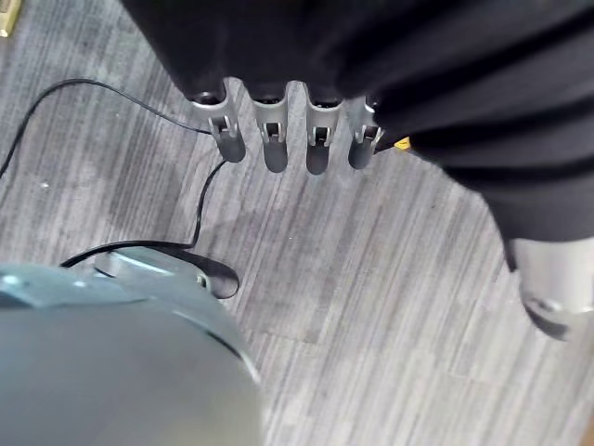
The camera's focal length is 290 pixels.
I need to know: is the surface at 324,325 over 54 inches from the camera?
Answer:
no
is the surface at 72,202 nearer to camera compared to the surface at 476,309
Answer:
yes
Less than 50 inches between the lens and the surface at 364,246?
Answer:
yes
Which of the surface at 550,430 and the surface at 221,331 is the camera farther from? Reply in plain English.
Answer:
Comparing the surface at 550,430 with the surface at 221,331, the object at greater depth is the surface at 550,430.
Let me know the depth of the surface at 400,240. Give it in inches. Roughly is fine. Reply in plain English.
Answer:
Relative to the camera, the surface at 400,240 sits at a depth of 26 inches.
